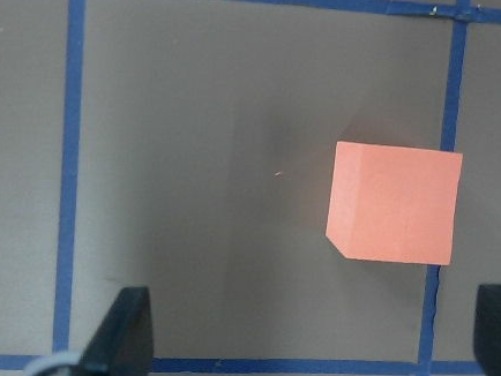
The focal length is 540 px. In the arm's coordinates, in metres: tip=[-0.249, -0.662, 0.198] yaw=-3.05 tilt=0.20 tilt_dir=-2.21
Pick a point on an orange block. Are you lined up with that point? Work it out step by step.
Orange block: pixel (393, 196)
Going straight down, the gripper lands at: (258, 210)
Gap right in the image ≈ 0.070 m
Gap up in the image ≈ 0.015 m
Image right, in the arm's axes = (cos(yaw), sin(yaw)) = (cos(-3.05), sin(-3.05)) = (-0.996, -0.091)
Image up, in the arm's axes = (-sin(yaw), cos(yaw)) = (0.091, -0.996)
Move = gap right * image right + gap up * image up = 0.070 * (-0.996, -0.091) + 0.015 * (0.091, -0.996) = (-0.068, -0.021) m
New position = tip + move = (-0.249, -0.662) + (-0.068, -0.021) = (-0.317, -0.683) m
Length of the move = sqrt((-0.068)^2 + (-0.021)^2) = 0.071 m
Lined up (within 0.02 m)? 0.071 >= 0.02, so no
